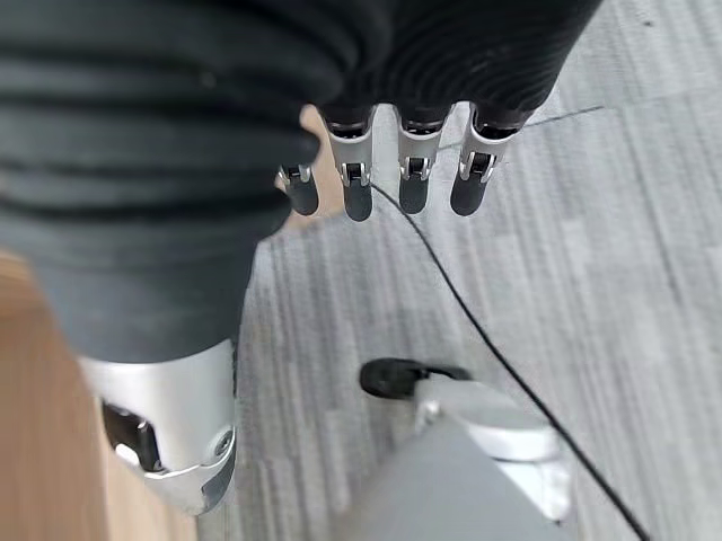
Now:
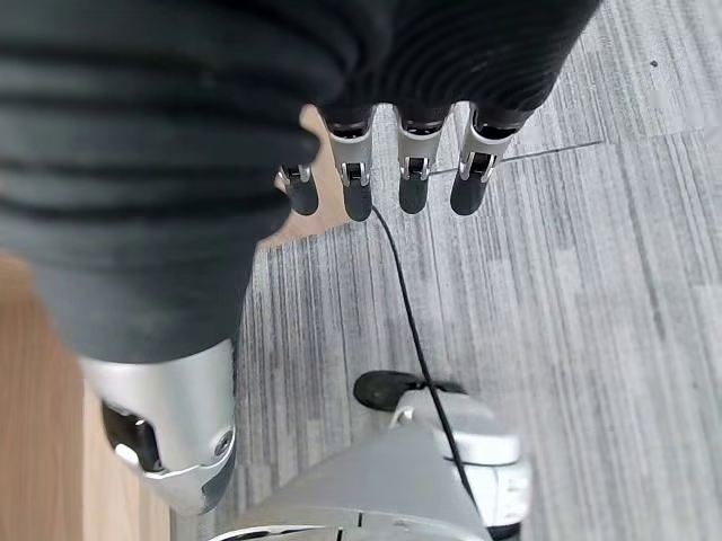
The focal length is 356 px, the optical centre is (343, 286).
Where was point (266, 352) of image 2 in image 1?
[277, 345]
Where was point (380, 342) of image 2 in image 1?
[393, 327]
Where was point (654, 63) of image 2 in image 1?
[649, 23]
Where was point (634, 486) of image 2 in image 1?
[660, 453]
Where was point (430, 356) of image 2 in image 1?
[443, 339]
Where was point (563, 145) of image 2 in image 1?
[562, 113]
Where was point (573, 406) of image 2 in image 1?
[592, 377]
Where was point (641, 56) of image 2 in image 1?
[634, 17]
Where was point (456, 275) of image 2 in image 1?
[464, 255]
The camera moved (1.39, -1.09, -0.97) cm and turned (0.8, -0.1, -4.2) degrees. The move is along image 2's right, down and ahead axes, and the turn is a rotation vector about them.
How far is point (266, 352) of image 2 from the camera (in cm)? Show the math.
Same point in image 1: (277, 345)
Lens distortion: small
Without the rotation = (277, 345) rotated by (-0.8, 0.1, 4.2) degrees = (273, 345)
Disparity in x = 273 − 266 = 7 px, too small to triangulate
Estimated depth ≈ 66.0 cm
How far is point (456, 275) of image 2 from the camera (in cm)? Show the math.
Same point in image 1: (464, 255)
Lens distortion: small
Without the rotation = (464, 255) rotated by (-0.8, 0.1, 4.2) degrees = (466, 269)
Disparity in x = 466 − 456 = 10 px
Pixels from centre = 466 − 343 = 123 px
Depth = (focal length × move right − pixels from centre × move ahead) ÷ disparity = (356 × 1.39 − 123 × (-0.97)) ÷ 10 = (494.84 − (-119.31)) ÷ 10 = 614.15 ÷ 10 = 61.4 cm
